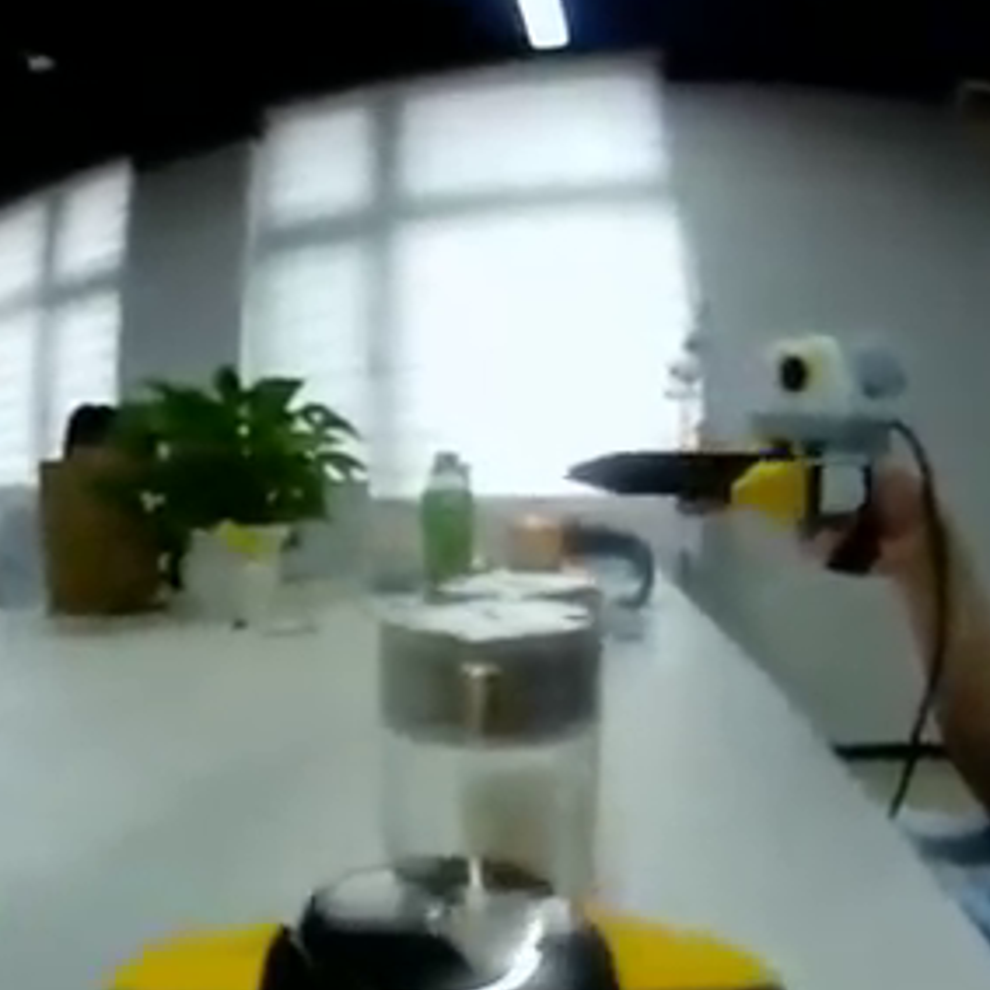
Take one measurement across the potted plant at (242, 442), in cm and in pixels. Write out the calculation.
Real size: about 31.9 cm
Endpoints: (158, 542), (296, 379)
Size in pixels = sqrt((296 - 158)^2 + (542 - 379)^2) = 214 px
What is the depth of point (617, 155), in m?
2.36
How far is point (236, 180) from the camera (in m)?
2.69
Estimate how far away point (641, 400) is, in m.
2.47
